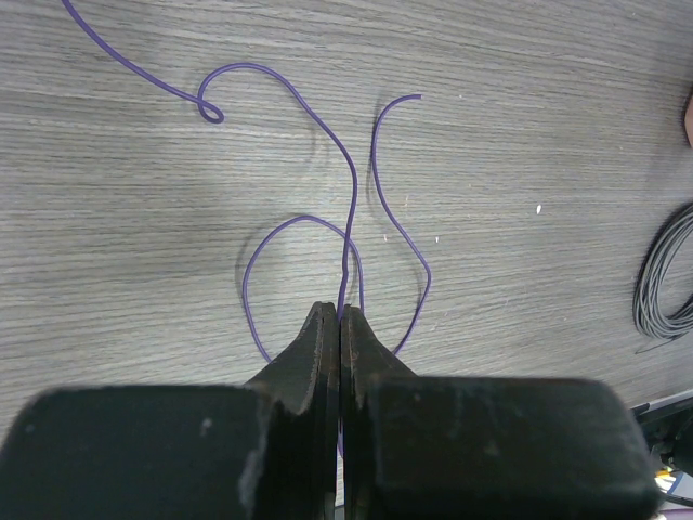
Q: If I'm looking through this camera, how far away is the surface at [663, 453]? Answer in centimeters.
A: 42.9 cm.
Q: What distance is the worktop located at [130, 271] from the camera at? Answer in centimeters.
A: 17.9 cm.
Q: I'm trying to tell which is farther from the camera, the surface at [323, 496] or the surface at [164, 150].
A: The surface at [164, 150].
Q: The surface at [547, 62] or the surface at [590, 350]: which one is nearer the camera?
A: The surface at [547, 62].
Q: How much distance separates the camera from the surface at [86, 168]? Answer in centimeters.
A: 16.2 cm.
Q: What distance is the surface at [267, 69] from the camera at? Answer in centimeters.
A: 18.0 cm.
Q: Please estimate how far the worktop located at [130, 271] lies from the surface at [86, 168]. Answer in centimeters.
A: 4.4 cm.
